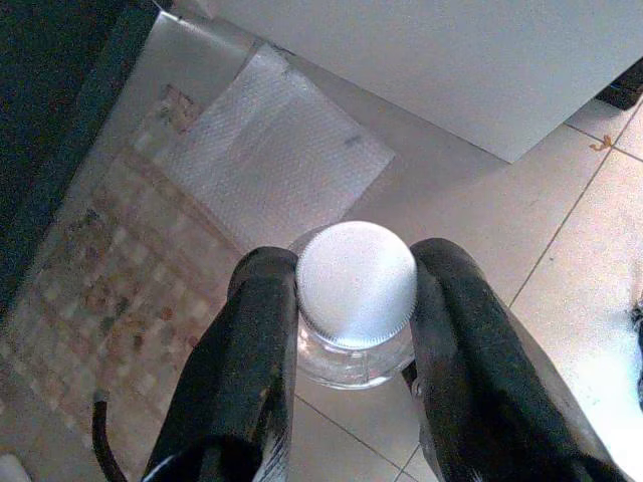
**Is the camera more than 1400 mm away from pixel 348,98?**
Nope

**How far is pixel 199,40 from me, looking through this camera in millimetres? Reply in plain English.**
In camera coordinates, pixel 199,40 has a depth of 715 mm.

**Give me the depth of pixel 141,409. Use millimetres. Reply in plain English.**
Looking through the camera, pixel 141,409 is about 736 mm away.

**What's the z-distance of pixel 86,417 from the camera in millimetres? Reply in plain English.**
In camera coordinates, pixel 86,417 has a depth of 757 mm.

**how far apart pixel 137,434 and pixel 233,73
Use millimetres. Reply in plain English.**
The vector from pixel 137,434 to pixel 233,73 has a length of 673 mm.

